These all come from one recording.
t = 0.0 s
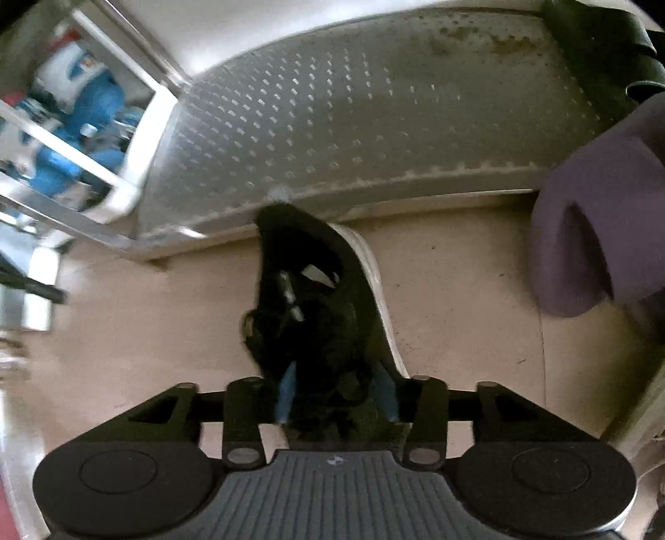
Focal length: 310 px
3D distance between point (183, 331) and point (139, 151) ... 0.269 m
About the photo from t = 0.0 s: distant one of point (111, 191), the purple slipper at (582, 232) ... Point (111, 191)
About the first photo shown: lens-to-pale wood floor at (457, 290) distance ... 0.242 m
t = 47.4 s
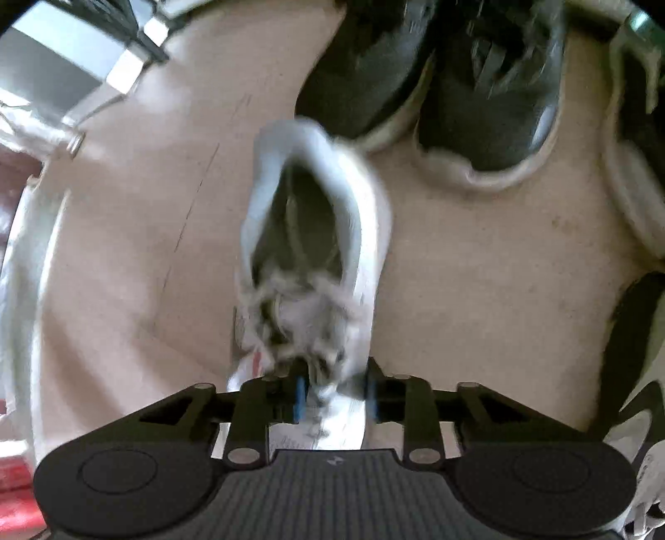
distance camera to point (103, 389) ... 0.317 m
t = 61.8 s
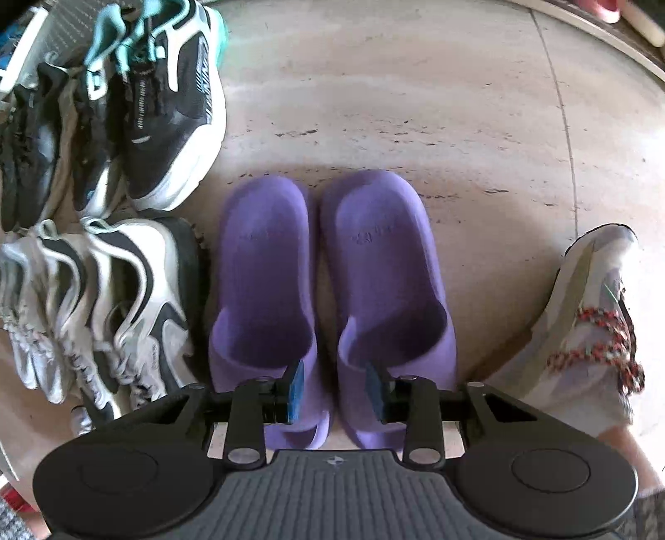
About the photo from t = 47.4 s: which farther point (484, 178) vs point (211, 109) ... Point (211, 109)
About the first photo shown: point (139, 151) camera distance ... 0.345 m
